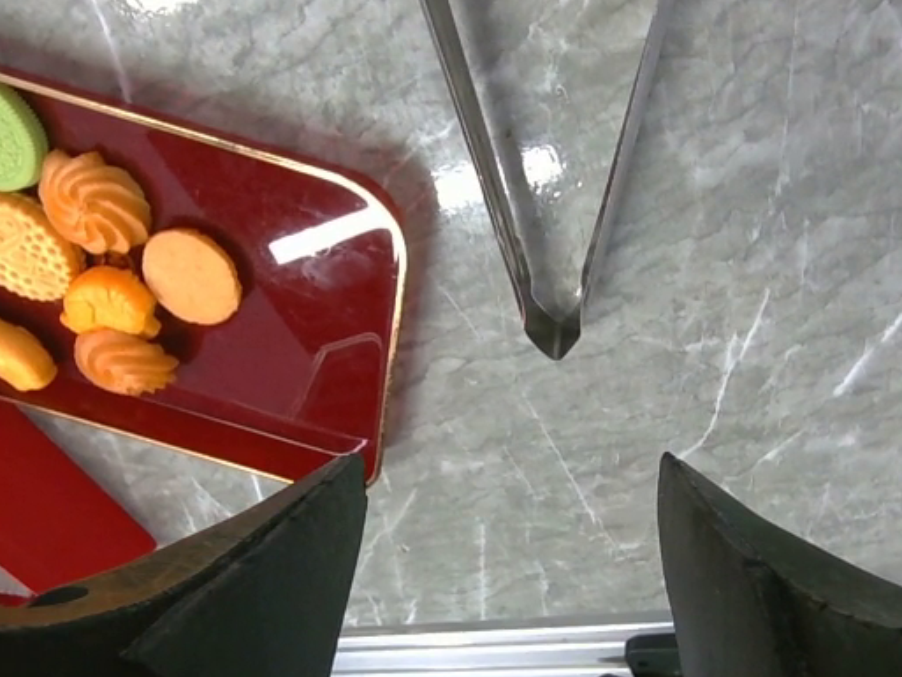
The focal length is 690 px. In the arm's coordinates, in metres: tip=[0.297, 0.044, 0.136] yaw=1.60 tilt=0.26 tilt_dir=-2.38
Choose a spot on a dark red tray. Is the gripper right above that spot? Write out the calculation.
Dark red tray: at (278, 391)
Going straight down, the gripper lands at: (581, 219)
Error right in the image ≈ -0.138 m
Error up in the image ≈ -0.095 m
Image right, in the arm's axes = (cos(yaw), sin(yaw)) = (cos(1.60), sin(1.60)) = (-0.029, 1.000)
Image up, in the arm's axes = (-sin(yaw), cos(yaw)) = (-1.000, -0.029)
Move = error right * image right + error up * image up = -0.138 * (-0.029, 1.000) + (-0.095) * (-1.000, -0.029) = (0.099, -0.135) m
New position = tip + move = (0.297, 0.044) + (0.099, -0.135) = (0.396, -0.091) m
Distance to move = sqrt(0.099^2 + (-0.135)^2) = 0.167 m
Lined up (within 0.02 m)? 0.167 >= 0.02, so no
